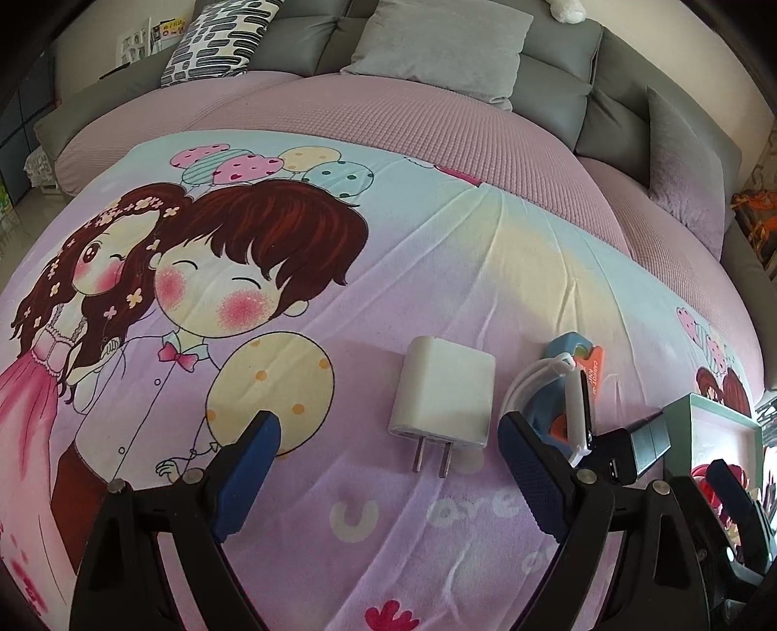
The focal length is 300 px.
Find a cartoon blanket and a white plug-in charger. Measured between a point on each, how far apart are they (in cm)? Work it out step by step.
Cartoon blanket: pixel (225, 277), depth ≈ 15.4 cm
White plug-in charger: pixel (443, 402), depth ≈ 11.7 cm
Offset in the image plane ≈ 13.2 cm
Depth offset = 15.4 - 11.7 = 3.7 cm
Distance = √(offset in the image plane² + depth offset²) = √(13.2² + 3.7²) = 13.7 cm
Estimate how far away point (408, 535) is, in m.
0.107
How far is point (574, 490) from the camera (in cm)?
6.4
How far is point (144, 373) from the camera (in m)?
0.121
